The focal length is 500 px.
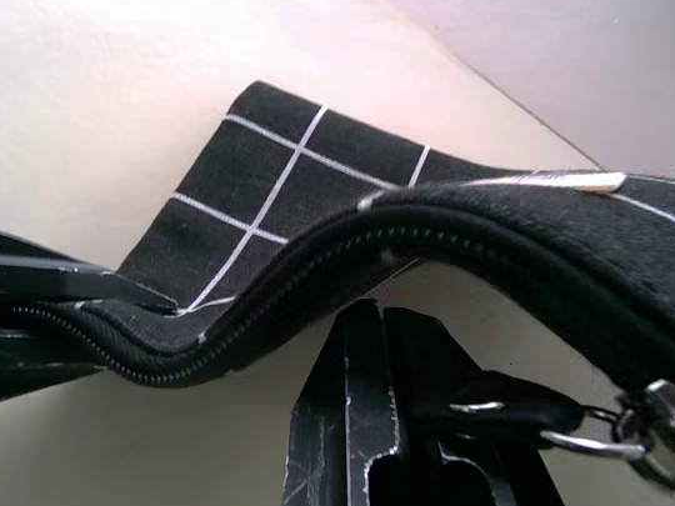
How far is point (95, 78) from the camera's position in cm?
19.1

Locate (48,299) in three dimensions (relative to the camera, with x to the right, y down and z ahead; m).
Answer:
(-0.053, 0.008, 0.089)

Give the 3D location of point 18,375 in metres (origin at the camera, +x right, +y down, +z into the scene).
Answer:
(-0.061, 0.023, 0.093)

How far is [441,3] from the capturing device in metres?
0.207

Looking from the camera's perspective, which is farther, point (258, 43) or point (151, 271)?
point (258, 43)

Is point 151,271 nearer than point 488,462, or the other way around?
point 488,462

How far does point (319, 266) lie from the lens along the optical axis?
0.218 ft

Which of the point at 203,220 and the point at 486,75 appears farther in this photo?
the point at 486,75

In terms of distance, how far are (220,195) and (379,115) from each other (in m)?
0.075

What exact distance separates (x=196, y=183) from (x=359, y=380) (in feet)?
0.312

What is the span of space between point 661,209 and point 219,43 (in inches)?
7.17

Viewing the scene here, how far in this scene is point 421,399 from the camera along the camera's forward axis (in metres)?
0.063

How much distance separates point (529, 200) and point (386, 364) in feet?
0.096

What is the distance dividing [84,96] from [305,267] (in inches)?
6.39

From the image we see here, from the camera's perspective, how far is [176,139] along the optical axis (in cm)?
17.7

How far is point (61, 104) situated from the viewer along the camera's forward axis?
0.605 feet

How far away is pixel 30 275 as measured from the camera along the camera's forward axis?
0.091 metres

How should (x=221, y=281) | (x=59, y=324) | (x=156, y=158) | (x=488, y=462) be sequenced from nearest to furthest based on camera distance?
1. (x=488, y=462)
2. (x=59, y=324)
3. (x=221, y=281)
4. (x=156, y=158)

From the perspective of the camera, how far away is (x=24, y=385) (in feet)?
0.306

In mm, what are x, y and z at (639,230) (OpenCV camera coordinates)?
(36, -3, 58)

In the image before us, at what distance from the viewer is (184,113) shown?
18.3cm

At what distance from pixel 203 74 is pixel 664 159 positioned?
0.568 ft

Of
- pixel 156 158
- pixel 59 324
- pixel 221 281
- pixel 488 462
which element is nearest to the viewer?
pixel 488 462
